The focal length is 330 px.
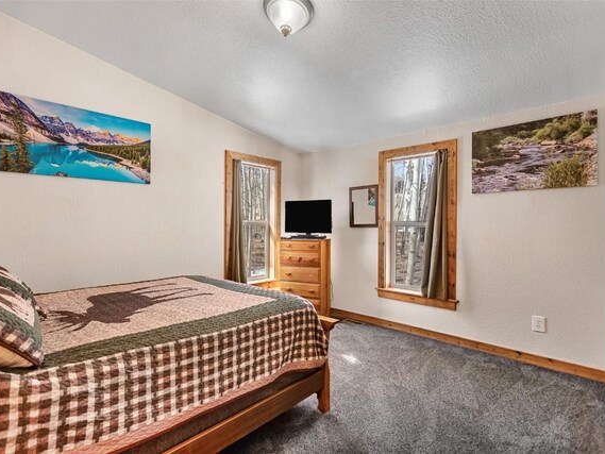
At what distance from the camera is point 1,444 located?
39.6 inches

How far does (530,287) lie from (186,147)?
357 cm

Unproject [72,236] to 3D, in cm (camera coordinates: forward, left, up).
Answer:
(284, 193, -8)

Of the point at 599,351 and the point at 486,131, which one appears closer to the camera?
the point at 599,351

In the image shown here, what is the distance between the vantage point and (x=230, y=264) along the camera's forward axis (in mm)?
3935

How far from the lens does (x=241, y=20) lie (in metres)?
2.22

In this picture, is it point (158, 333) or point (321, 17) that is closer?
point (158, 333)

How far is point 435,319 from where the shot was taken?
345 cm

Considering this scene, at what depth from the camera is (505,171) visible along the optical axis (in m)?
2.95

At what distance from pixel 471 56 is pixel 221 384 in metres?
2.51

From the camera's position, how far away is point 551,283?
8.96 ft

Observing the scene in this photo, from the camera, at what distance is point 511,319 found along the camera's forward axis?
2941mm

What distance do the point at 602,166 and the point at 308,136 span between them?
2.79 metres

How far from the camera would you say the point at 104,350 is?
1.32 meters

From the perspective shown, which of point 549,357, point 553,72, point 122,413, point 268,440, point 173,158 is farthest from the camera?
point 173,158

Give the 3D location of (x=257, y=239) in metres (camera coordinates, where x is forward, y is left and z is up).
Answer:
(4.44, 0.59, -0.17)

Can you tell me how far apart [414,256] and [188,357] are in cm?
291

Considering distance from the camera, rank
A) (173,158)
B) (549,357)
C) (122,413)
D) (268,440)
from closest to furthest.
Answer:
(122,413) < (268,440) < (549,357) < (173,158)

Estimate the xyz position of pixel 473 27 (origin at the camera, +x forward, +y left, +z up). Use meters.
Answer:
(1.96, -1.02, 1.19)

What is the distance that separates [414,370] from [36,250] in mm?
3168

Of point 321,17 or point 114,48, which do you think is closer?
point 321,17

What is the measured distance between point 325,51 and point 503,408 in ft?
8.83

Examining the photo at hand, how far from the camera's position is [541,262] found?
2776mm
